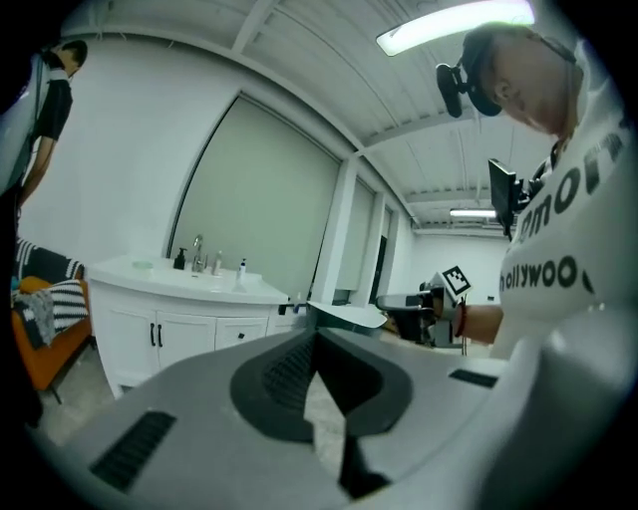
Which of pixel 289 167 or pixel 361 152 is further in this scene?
pixel 361 152

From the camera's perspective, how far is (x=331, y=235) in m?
1.814

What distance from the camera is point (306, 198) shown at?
1653 millimetres

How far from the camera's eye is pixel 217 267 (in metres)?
0.917

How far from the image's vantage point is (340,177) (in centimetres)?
190.4

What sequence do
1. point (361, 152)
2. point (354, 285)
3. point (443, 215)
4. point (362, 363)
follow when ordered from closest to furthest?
point (362, 363), point (361, 152), point (354, 285), point (443, 215)

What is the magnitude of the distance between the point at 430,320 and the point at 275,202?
149.3 cm

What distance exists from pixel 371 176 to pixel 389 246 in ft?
4.934

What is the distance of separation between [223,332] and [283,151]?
1673 millimetres

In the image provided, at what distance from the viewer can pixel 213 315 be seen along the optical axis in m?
0.615

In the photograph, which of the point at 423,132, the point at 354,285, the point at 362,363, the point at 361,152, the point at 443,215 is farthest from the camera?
the point at 443,215

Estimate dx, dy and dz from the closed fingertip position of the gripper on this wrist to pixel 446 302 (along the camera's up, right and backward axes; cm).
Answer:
(-2.6, 21.3, -9.6)

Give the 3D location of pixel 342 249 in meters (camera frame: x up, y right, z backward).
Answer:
(0.082, 0.313, -1.873)

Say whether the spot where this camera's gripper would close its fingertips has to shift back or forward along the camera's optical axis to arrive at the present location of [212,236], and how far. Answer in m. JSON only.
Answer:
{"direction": "forward", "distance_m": 0.975}

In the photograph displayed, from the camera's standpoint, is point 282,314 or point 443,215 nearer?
point 282,314

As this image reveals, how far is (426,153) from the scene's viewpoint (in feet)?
5.381

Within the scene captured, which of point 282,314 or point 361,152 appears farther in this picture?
point 361,152

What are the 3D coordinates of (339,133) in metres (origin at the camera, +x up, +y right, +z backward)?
(1.607, 0.288, -1.648)

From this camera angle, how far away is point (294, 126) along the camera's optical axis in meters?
1.402

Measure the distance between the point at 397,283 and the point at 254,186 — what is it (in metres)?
3.265

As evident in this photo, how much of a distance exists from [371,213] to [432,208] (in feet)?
5.745

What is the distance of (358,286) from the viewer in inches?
95.91

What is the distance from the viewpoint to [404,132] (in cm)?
131.7

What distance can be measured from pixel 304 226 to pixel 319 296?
32.84 inches

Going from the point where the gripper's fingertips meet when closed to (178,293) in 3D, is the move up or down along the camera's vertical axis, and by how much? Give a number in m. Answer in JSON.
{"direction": "down", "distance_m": 0.102}

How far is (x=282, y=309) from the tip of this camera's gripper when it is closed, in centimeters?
146.9

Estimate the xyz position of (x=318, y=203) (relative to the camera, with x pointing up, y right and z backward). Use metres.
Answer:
(0.638, 0.012, -1.773)
